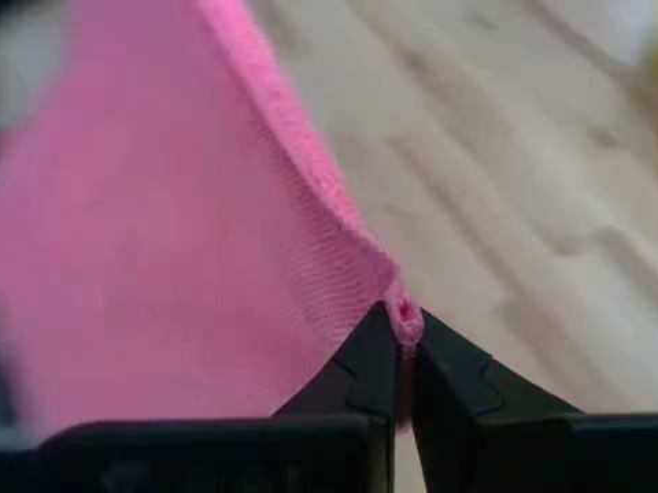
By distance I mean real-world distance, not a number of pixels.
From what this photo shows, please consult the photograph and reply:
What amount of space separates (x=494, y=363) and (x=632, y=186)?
0.299 meters

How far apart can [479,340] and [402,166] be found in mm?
146

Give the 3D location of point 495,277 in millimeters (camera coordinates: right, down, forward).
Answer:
(118, 22, 306)

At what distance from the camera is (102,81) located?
0.241 meters

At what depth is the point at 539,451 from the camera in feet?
0.138

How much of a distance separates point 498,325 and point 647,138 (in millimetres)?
175

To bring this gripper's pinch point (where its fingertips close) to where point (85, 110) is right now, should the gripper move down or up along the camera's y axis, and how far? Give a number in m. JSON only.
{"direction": "up", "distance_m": 0.091}

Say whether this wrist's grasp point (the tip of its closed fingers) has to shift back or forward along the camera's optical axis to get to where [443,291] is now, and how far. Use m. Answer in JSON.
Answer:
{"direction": "forward", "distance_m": 0.206}

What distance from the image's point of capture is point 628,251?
0.934ft

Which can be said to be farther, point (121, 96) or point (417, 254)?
point (417, 254)

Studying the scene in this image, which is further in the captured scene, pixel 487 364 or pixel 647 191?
pixel 647 191

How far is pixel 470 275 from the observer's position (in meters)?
0.311

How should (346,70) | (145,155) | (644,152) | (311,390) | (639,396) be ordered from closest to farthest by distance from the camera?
1. (311,390)
2. (145,155)
3. (639,396)
4. (644,152)
5. (346,70)

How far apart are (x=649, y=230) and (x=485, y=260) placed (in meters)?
0.111

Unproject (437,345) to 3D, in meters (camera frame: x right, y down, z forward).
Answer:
(0.020, 0.018, 0.081)

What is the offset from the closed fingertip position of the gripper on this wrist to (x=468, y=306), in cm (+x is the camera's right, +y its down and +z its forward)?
(7.8, 2.3, 19.8)

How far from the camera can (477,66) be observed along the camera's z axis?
0.357m

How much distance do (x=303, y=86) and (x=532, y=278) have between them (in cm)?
25.4

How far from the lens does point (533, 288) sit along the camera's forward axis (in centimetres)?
29.6

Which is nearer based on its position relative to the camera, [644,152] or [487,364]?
[487,364]

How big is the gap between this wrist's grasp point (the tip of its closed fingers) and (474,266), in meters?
0.221

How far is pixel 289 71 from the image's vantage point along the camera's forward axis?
409 millimetres

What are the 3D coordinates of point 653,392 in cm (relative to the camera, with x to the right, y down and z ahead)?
(20.1, 9.1, 25.8)

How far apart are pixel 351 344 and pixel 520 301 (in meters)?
0.252

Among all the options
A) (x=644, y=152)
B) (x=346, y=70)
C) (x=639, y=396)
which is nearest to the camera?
(x=639, y=396)

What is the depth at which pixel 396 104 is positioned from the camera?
1.207ft

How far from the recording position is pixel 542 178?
316mm
